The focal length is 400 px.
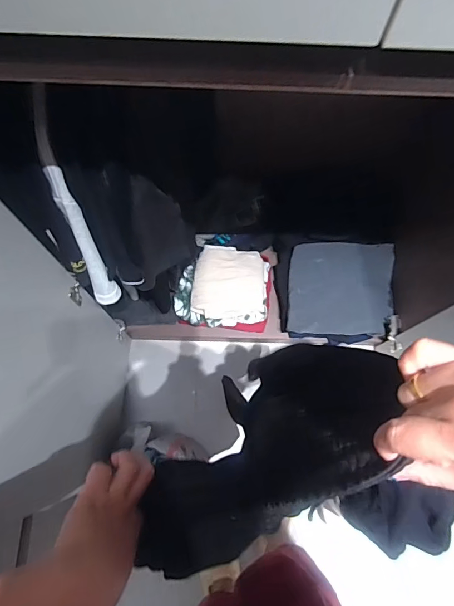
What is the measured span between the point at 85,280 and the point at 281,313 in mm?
671

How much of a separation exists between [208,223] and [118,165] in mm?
651

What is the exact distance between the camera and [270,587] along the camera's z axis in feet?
2.024

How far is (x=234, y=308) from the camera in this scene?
115.1 cm

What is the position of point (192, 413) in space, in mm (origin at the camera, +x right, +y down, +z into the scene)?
(-105, 340, 1227)

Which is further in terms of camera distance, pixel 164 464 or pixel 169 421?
pixel 169 421

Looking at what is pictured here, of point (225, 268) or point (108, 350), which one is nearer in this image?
point (108, 350)

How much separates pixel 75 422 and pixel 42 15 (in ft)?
2.342

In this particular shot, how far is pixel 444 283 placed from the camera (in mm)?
978

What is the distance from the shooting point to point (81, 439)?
2.868 feet

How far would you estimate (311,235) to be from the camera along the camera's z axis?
119.3 centimetres

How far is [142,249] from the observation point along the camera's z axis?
70.8 cm

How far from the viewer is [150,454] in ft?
3.396

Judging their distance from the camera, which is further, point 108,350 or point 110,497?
point 108,350

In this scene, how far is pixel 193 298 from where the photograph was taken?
1121 mm

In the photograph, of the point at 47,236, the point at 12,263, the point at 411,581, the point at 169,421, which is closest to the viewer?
the point at 12,263

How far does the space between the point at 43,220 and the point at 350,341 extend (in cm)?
89.5

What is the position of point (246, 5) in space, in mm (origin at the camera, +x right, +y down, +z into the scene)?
(37, -551, 739)

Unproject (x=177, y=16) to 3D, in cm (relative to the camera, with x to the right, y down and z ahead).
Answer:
(-9.0, -51.9, 72.5)

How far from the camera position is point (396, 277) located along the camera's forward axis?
3.812ft

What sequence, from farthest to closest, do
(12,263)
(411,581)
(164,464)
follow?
1. (411,581)
2. (12,263)
3. (164,464)

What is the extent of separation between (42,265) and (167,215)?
228 millimetres
